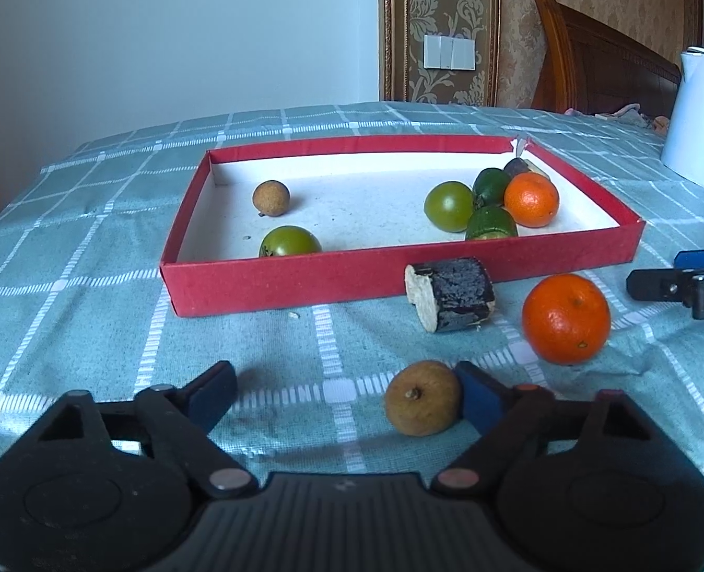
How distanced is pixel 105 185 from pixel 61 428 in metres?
0.375

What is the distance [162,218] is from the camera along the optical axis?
11.36 inches

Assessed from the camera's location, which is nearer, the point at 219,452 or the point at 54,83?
the point at 219,452

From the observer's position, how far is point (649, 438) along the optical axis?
6.5 centimetres

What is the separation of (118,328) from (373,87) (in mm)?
848

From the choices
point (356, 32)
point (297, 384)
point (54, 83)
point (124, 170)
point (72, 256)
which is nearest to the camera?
point (297, 384)

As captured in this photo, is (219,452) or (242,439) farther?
(242,439)

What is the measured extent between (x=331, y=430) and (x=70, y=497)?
0.350ft

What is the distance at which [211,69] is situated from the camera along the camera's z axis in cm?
71.1

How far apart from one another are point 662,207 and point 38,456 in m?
0.512

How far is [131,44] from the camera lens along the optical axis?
1.963ft

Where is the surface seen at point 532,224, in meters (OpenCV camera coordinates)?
(0.135, -0.045, 0.267)

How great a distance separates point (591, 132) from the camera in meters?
0.601

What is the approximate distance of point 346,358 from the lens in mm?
174

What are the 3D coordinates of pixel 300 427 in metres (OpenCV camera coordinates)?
(-0.020, 0.055, 0.144)

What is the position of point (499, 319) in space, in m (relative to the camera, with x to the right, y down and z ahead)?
(0.077, 0.018, 0.193)

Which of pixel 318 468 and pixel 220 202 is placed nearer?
pixel 318 468

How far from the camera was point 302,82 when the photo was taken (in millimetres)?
818

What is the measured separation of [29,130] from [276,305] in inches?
32.69

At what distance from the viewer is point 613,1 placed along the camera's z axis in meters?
1.070

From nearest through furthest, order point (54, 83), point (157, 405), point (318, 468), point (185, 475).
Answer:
point (185, 475) → point (157, 405) → point (318, 468) → point (54, 83)

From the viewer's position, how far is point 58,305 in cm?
19.6

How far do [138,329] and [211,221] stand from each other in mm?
111
